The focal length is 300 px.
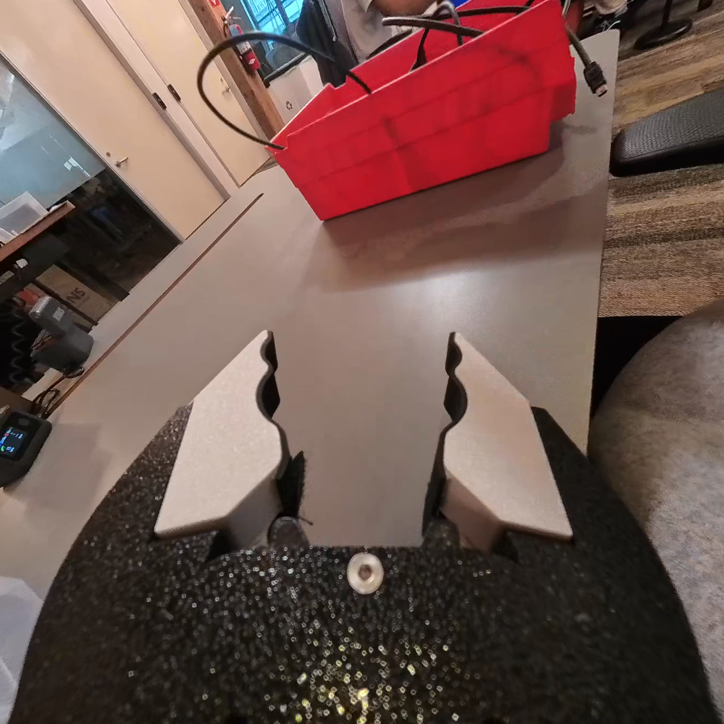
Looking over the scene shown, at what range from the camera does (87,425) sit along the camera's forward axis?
1.133 feet

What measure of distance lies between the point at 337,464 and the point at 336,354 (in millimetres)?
90

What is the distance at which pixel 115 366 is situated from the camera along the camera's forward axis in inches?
16.39

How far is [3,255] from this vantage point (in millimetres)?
1166

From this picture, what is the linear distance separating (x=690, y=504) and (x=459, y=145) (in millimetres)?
320

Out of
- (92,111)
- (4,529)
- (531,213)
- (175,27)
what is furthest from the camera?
(175,27)

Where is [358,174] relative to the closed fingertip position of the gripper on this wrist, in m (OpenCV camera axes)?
(-0.004, -0.195, 0.189)

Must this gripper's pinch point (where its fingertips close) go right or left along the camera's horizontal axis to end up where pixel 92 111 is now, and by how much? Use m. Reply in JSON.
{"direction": "left", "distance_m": 2.668}

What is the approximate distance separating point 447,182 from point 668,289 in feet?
3.243

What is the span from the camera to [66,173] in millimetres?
2914

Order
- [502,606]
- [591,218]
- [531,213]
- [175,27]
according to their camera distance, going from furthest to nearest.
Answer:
[175,27] > [531,213] > [591,218] > [502,606]

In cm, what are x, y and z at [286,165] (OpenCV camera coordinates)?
(-8.7, -22.8, 35.2)

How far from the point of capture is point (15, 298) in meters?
1.223

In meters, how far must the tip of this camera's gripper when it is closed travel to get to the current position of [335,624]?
0.120

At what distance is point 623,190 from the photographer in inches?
47.42

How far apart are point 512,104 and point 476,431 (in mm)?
310

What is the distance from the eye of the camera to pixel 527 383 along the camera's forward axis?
16.2 centimetres

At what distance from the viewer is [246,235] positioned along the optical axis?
0.523 m

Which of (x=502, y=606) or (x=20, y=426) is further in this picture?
(x=20, y=426)

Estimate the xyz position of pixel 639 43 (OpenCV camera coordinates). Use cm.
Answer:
(165.9, -190.5, 181.5)

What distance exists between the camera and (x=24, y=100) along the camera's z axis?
8.733 feet

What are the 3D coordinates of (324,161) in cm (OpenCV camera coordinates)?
(-4.1, -22.2, 33.6)

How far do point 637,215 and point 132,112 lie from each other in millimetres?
4636

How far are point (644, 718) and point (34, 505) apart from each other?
444mm

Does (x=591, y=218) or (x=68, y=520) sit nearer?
(x=591, y=218)

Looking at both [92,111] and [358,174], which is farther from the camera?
[92,111]

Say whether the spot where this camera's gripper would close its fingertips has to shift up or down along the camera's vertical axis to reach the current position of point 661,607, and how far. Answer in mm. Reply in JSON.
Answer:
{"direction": "down", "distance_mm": 55}
